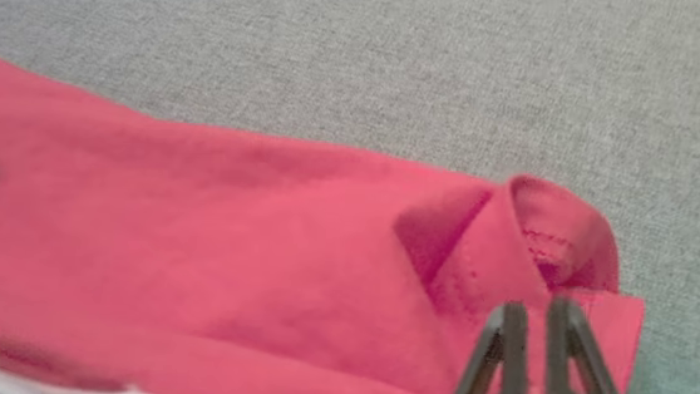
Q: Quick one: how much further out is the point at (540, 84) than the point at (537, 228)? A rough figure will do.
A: about 0.06 m
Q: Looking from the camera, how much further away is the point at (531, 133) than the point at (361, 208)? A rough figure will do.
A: about 0.03 m
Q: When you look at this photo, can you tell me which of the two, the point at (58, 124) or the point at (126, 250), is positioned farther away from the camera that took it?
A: the point at (58, 124)
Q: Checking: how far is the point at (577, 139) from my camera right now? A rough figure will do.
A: about 0.17 m
